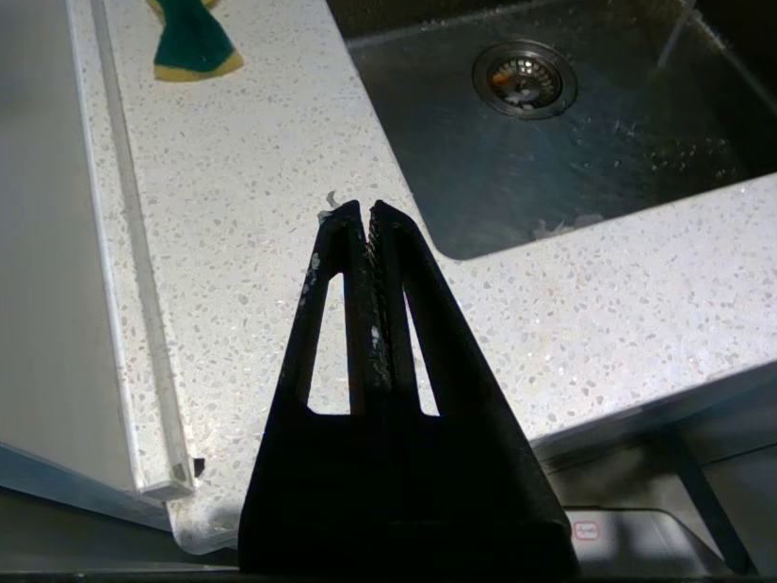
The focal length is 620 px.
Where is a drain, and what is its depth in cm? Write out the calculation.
Position in the image: (524, 80)
Opposite edges: (473, 79), (575, 79)
Span in the image = 575 − 473 = 102 px
Actual span ≈ 11.1 cm
Depth = focal length × actual span ÷ span in the image = 620 × 11.1 ÷ 102 = 67.5 cm
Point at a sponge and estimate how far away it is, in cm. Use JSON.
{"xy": [197, 54], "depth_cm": 37.8}
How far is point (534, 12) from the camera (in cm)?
71.7
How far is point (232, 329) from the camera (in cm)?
30.4
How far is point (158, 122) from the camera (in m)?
0.36
